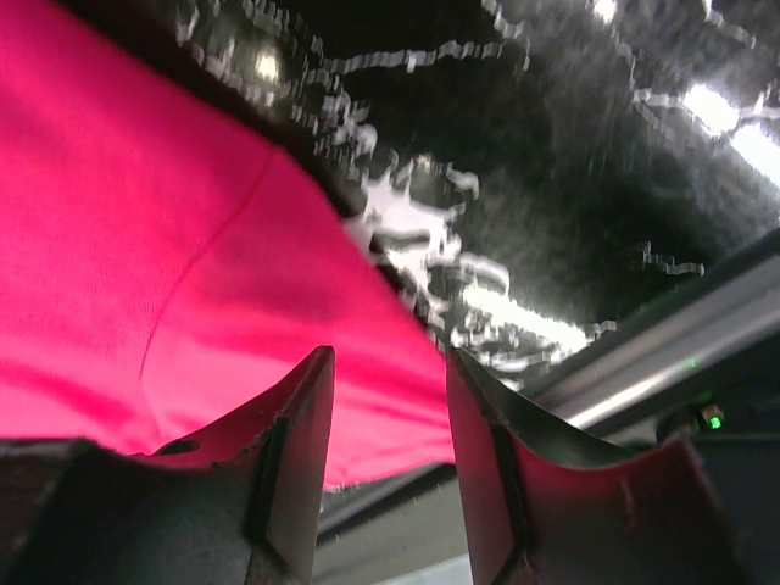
If you want to line up with the pink cloth at (177, 265), is it a left or a right move?
[a] left [b] right
Answer:
a
Estimate the distance between the camera and the pink cloth at (177, 265).
[a] 3 inches [b] 5 inches
Answer:
b
